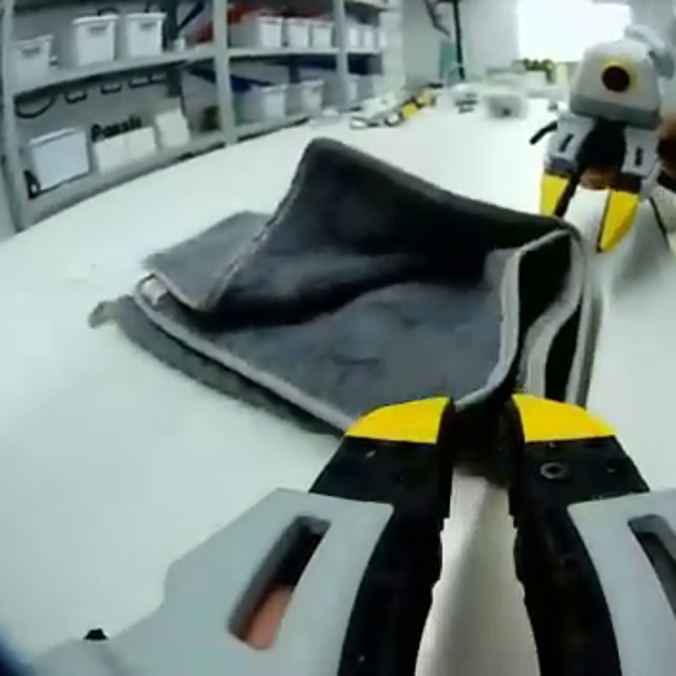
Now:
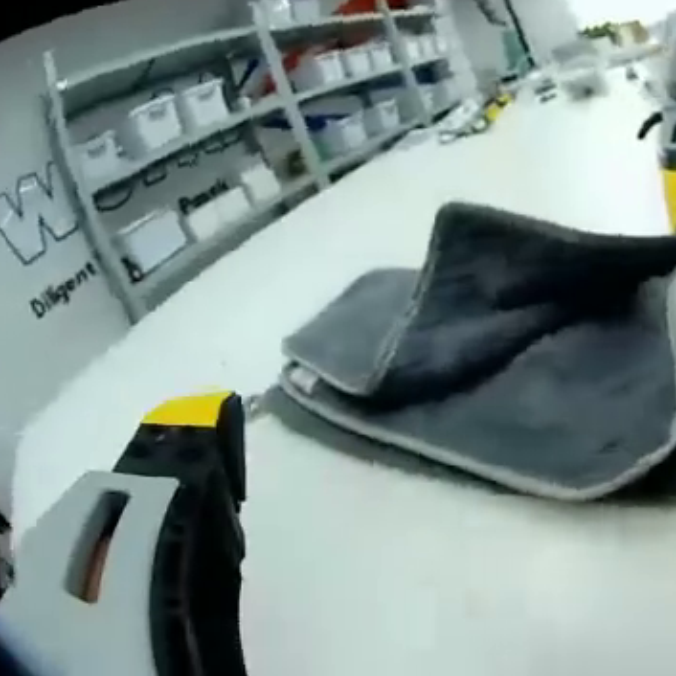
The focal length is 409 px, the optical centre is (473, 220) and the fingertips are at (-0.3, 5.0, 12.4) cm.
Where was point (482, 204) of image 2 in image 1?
[351, 147]
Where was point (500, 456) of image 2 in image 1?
[315, 386]
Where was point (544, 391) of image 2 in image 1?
[371, 332]
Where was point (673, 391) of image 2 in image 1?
[496, 344]
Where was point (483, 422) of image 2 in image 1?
[306, 351]
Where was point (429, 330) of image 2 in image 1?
[276, 257]
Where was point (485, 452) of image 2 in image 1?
[301, 380]
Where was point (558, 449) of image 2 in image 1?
[374, 386]
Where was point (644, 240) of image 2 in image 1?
[506, 212]
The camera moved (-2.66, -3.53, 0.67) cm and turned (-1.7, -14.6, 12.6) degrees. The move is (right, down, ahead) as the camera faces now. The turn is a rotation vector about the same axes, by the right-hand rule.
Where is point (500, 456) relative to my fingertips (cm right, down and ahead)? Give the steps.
In image 1: (315, 386)
Lens distortion: too large to triangulate
Depth ≈ 17.4 cm
Right of the camera ≈ 1.3 cm
Down from the camera ≈ 11.5 cm
From the fingertips = (right, down, depth) − fingertips = (1.3, 11.5, 17.4) − (-0.3, 5.0, 12.4) = (1.6, 6.5, 5.0) cm
Between the fingers? no
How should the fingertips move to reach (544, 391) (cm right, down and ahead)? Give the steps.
In image 1: (371, 332)
Lens distortion: too large to triangulate
Depth ≈ 20.1 cm
Right of the camera ≈ 3.8 cm
Down from the camera ≈ 9.1 cm
From the fingertips = (right, down, depth) − fingertips = (3.8, 9.1, 20.1) − (-0.3, 5.0, 12.4) = (4.1, 4.1, 7.7) cm
Between the fingers? no
